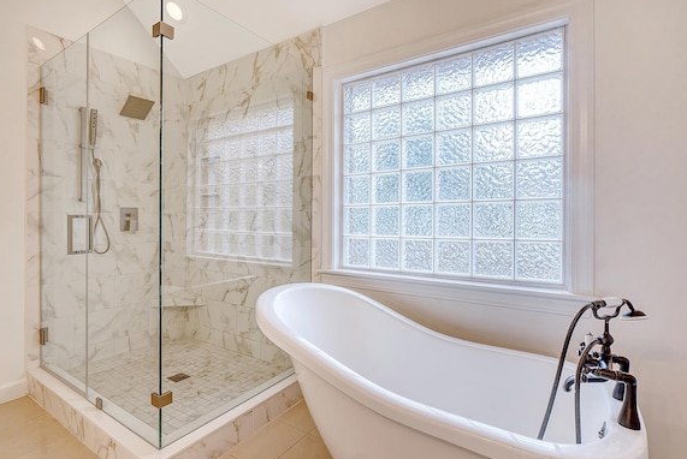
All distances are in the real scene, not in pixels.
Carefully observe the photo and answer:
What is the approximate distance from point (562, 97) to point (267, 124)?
1.68m

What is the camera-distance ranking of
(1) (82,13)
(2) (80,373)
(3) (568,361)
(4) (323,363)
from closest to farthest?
(4) (323,363)
(3) (568,361)
(2) (80,373)
(1) (82,13)

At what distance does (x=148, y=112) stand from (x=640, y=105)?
2.38 m

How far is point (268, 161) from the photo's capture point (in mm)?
2253

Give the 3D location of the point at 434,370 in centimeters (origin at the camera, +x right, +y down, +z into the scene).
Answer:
(43, 66, 163)

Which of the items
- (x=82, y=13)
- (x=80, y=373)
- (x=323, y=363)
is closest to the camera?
(x=323, y=363)

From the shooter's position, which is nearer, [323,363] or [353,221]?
[323,363]

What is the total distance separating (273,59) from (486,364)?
2.24 m

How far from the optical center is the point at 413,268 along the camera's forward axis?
81.8 inches

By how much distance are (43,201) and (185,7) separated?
5.11 ft

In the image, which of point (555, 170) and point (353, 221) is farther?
point (353, 221)

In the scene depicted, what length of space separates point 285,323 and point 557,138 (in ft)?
5.03

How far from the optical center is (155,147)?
1.86m

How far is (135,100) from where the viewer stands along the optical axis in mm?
1986

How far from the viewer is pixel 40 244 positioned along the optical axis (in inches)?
85.1

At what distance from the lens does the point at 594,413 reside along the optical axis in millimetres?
1145

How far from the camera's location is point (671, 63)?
1.37 metres

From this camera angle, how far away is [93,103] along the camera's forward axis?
6.73 feet

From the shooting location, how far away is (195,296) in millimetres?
2050

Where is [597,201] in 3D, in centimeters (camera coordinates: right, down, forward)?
(111, -13, 152)

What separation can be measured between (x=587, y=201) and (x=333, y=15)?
188 cm

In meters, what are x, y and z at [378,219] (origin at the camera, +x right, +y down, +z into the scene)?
(0.22, -0.07, 2.22)

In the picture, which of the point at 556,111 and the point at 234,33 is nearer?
the point at 556,111
